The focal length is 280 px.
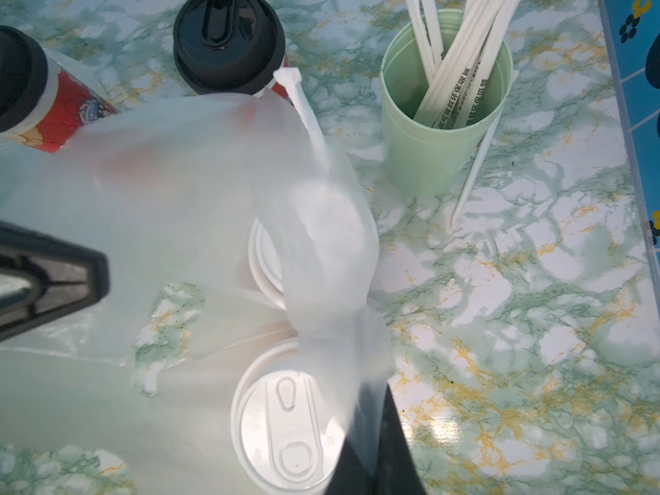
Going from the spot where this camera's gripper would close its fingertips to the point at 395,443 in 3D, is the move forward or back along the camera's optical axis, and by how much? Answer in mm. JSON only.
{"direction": "back", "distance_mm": 28}

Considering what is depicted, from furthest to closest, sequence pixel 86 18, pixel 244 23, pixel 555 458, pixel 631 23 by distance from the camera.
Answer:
pixel 86 18, pixel 631 23, pixel 555 458, pixel 244 23

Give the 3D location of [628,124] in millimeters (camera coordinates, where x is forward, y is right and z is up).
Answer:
(339, 425, 164)

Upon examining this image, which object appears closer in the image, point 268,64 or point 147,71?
point 268,64

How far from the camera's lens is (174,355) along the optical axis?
0.378 m

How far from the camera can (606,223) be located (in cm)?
31.2

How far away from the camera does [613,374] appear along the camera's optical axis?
0.287 meters

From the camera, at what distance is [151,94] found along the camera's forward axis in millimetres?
439

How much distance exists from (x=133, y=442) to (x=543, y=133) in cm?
63.9

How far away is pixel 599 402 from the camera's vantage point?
11.23 inches

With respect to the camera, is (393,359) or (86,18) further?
(86,18)

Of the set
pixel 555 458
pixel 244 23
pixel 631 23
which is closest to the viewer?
pixel 244 23

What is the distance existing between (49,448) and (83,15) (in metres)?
0.574

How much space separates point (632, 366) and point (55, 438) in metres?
0.698

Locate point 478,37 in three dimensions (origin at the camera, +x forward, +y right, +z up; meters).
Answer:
(0.209, 0.121, 0.160)

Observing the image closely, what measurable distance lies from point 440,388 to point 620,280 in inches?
10.07

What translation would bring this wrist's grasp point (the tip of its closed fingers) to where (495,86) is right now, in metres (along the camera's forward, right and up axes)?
(0.130, 0.133, 0.181)

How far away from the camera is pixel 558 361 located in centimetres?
30.0

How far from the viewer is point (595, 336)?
296 mm

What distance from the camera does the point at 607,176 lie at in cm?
31.9

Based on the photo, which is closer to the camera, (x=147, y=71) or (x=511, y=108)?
(x=511, y=108)

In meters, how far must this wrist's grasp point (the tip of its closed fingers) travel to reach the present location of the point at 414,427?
0.281

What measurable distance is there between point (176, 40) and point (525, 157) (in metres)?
0.396

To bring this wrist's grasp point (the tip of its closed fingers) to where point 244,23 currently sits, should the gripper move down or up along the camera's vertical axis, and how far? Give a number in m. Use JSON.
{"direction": "up", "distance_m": 0.208}

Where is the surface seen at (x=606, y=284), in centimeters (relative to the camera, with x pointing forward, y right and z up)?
(30.2, 34.1, -4.3)

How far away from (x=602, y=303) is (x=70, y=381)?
667mm

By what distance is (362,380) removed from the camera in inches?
3.65
